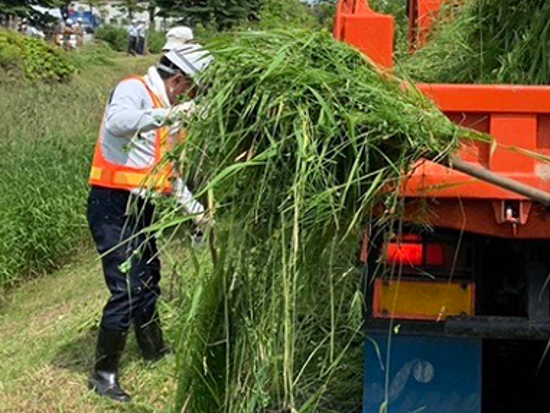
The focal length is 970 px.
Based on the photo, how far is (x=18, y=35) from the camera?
918 inches

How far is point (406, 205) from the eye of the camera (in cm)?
313

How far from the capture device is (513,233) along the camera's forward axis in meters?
3.23

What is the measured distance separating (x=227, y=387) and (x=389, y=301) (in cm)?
97

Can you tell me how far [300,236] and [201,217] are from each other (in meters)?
0.27

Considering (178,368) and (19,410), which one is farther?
(19,410)

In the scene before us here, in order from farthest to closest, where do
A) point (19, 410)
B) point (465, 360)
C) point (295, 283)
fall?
point (19, 410)
point (465, 360)
point (295, 283)

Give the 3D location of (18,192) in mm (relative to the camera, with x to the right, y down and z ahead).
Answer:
(-2040, -119, 8216)

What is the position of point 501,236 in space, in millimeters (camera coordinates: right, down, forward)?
(774, 103, 3269)

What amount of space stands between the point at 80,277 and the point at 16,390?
9.33ft

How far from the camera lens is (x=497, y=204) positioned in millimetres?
3216

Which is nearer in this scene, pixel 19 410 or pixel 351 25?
pixel 351 25

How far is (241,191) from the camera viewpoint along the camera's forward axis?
262 centimetres

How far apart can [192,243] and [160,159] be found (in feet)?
0.87

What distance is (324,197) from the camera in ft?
8.37

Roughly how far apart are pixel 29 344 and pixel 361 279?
3.03 m

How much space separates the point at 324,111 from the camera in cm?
255

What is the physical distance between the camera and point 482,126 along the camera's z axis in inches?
128

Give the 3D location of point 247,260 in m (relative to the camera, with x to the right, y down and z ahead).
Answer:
(-0.07, 0.14, 2.65)

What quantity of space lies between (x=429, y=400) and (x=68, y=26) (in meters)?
39.0

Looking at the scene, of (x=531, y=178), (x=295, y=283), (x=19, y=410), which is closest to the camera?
(x=295, y=283)

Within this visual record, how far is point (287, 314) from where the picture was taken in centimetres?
258

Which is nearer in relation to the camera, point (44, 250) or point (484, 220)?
point (484, 220)
